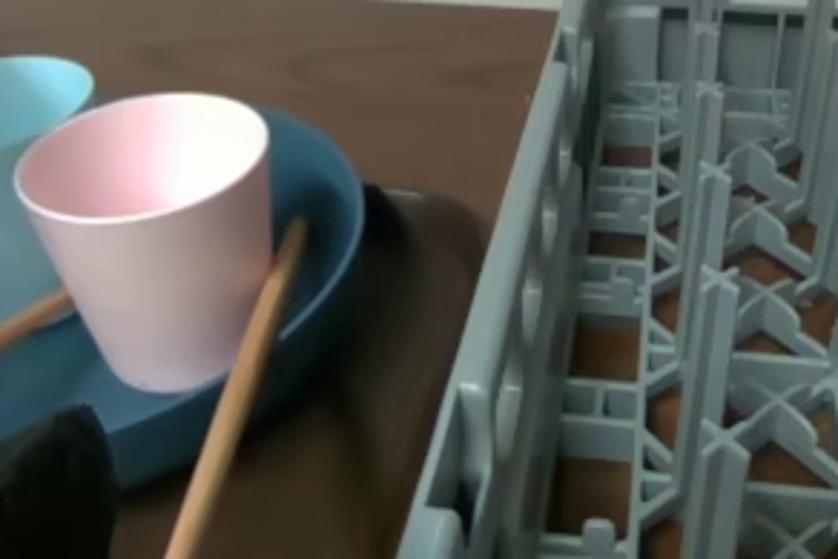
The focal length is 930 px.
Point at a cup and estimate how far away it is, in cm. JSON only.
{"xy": [147, 176], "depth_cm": 32.8}
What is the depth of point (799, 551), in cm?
25.3
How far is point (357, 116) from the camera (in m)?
0.501
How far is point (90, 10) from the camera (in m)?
0.621
